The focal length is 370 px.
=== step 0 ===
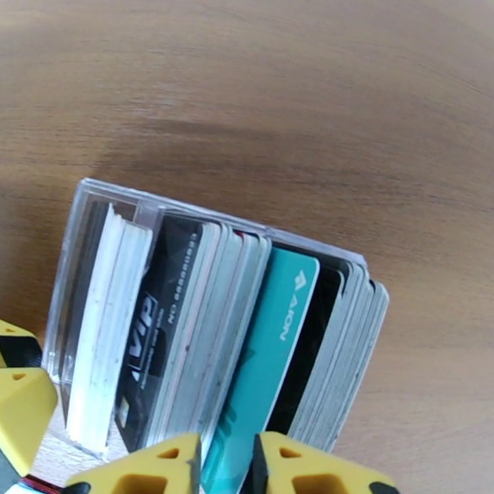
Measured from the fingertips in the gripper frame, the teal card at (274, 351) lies 0.6 cm right, 1.8 cm up and 1.5 cm forward.
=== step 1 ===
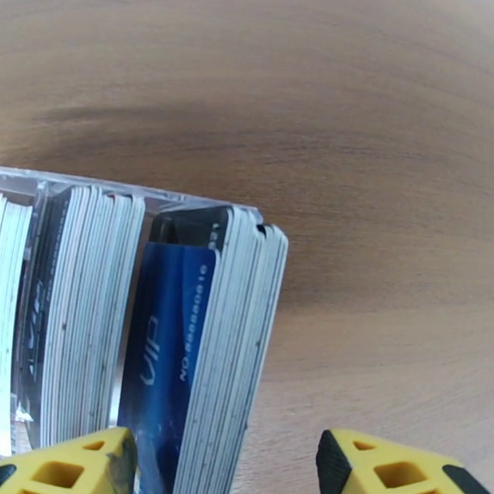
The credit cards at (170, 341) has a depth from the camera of 9.2 cm.
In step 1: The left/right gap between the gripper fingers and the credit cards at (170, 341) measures 2.1 cm left.
